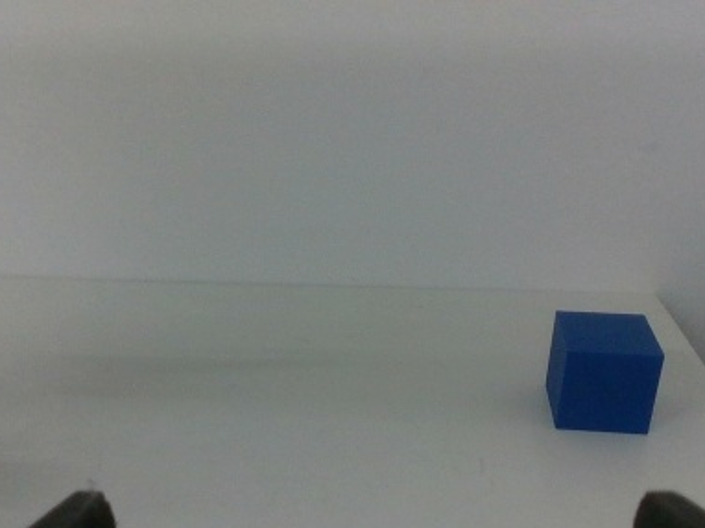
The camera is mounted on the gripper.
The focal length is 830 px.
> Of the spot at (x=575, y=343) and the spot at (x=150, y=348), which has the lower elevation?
the spot at (x=150, y=348)
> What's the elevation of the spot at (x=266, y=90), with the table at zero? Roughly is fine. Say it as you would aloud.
fifteen centimetres
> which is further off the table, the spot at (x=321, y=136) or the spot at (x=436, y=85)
the spot at (x=436, y=85)
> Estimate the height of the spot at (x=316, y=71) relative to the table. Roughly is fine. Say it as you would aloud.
sixteen centimetres
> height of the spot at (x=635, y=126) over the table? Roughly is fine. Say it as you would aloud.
thirteen centimetres
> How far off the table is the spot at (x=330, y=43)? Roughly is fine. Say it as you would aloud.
eighteen centimetres
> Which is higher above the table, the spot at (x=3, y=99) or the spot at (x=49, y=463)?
the spot at (x=3, y=99)
